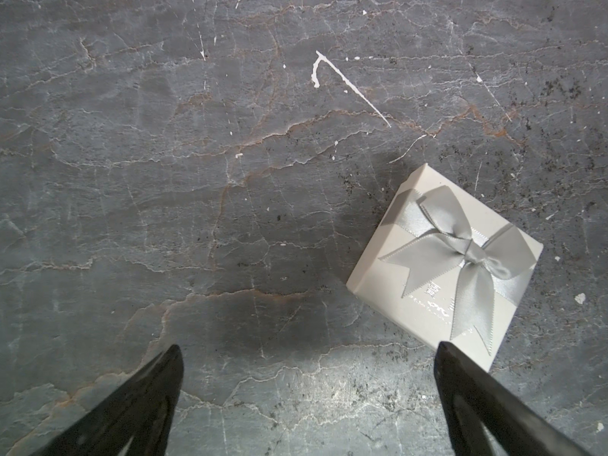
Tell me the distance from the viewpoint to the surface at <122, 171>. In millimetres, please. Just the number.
155
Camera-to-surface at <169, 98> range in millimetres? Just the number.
161
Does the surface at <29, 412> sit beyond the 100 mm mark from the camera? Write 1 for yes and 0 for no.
1
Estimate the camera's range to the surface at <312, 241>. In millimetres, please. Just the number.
158
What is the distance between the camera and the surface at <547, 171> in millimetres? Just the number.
173
